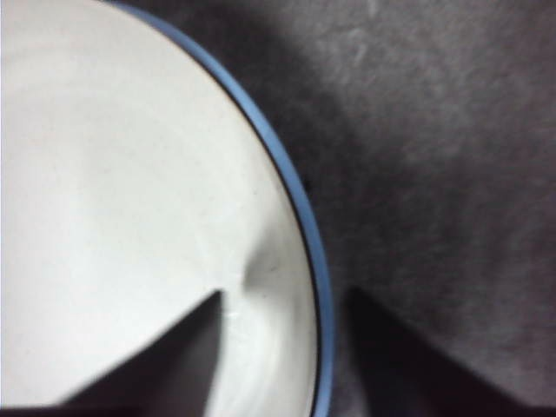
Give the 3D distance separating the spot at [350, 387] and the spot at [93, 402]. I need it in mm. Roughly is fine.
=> 87
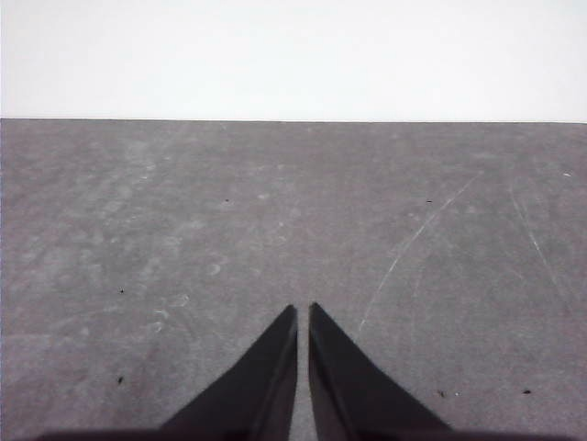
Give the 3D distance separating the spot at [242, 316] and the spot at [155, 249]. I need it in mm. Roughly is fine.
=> 125
